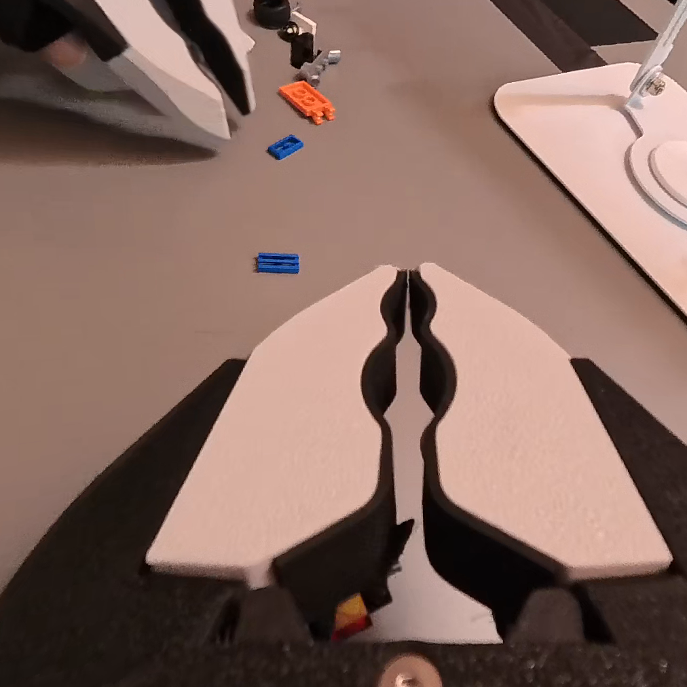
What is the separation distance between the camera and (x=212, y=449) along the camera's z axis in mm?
83

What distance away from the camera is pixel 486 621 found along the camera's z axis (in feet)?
0.55

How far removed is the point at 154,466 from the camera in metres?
0.08

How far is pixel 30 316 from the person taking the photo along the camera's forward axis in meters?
0.20

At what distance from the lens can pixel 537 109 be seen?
1.014ft

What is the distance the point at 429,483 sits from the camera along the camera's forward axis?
0.246 feet

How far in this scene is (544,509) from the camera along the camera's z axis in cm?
6.9

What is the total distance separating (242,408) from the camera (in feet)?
0.29

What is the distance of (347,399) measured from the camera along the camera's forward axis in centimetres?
8.9

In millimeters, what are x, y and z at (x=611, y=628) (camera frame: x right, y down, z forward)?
(29, 30, 57)
